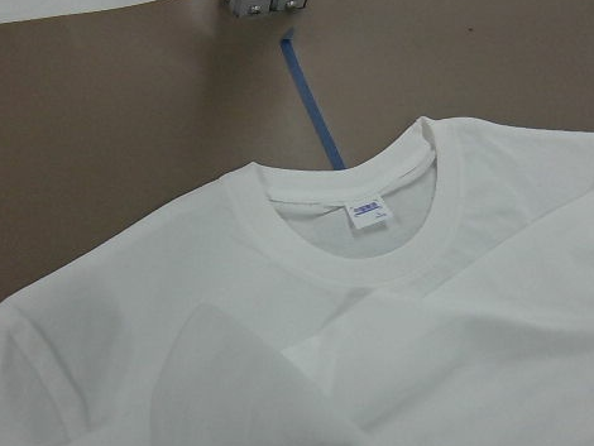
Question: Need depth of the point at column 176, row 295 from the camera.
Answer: Maybe 381 mm.

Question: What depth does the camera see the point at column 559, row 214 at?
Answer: About 469 mm.

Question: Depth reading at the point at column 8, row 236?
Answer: 379 mm, roughly.

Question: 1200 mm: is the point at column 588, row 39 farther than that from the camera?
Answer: Nope.

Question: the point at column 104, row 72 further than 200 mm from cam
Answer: Yep.

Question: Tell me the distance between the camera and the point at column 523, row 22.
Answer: That's 564 mm.

